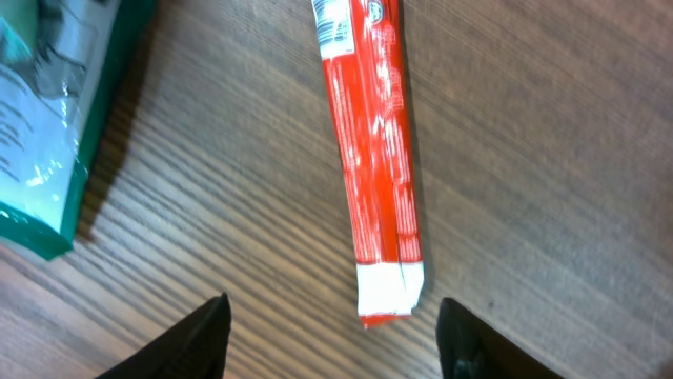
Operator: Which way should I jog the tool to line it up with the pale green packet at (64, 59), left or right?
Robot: left
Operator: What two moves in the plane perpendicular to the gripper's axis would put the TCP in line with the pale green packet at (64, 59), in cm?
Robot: The gripper should go 10.4cm to the left and 6.2cm up.
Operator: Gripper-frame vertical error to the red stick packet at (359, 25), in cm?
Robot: The TCP, moving up or down in the gripper's frame to center on the red stick packet at (359, 25), needs to go 7.4cm up.
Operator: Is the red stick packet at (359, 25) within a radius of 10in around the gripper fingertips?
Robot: Yes.
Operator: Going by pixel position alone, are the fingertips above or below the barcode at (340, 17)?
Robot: In the picture, the fingertips are below the barcode at (340, 17).
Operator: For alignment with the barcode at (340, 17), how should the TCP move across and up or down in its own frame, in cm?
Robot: The sideways and vertical offset from the gripper's axis to the barcode at (340, 17) is 0.2cm to the right and 7.7cm up.
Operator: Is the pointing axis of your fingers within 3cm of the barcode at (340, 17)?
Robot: No.
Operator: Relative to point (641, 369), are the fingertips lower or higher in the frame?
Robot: In the frame, the fingertips appear higher than point (641, 369).
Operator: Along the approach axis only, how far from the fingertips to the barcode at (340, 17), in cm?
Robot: Still 7.0cm.
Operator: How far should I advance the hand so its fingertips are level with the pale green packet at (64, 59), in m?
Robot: Still 0.067m.
